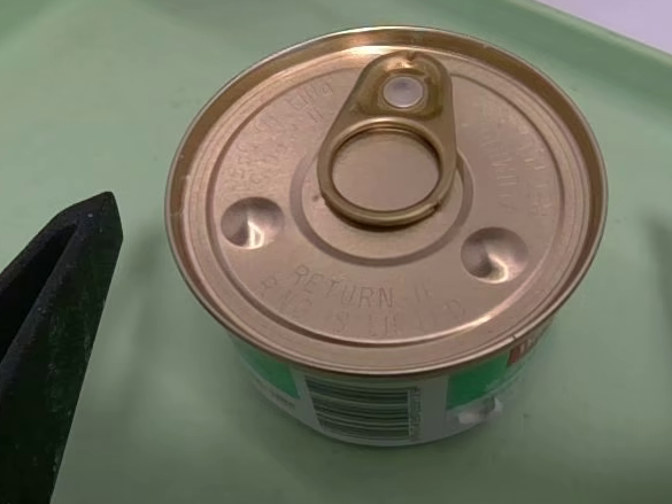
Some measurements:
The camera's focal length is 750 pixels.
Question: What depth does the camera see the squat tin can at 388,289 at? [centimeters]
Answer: 10.7 centimeters

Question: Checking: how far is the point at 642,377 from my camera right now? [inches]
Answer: 5.2 inches

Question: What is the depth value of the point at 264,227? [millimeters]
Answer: 116 millimeters

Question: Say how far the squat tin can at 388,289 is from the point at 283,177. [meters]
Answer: 0.027 meters

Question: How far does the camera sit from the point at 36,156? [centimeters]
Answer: 17.5 centimeters

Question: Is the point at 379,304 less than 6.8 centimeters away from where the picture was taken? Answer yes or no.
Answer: no

